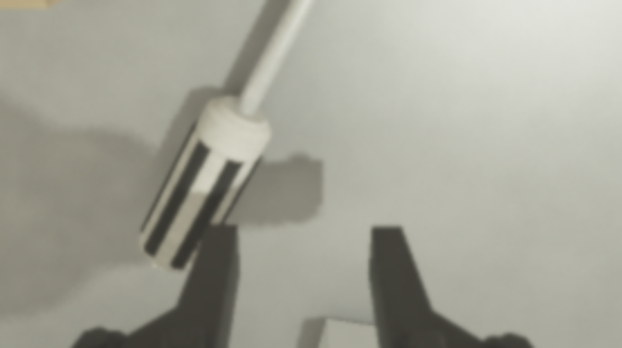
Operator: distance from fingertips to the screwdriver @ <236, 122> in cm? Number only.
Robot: 3.5
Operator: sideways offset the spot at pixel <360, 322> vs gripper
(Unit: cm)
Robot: 1.9 to the right
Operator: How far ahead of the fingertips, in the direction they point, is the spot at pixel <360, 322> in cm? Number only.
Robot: 3.1
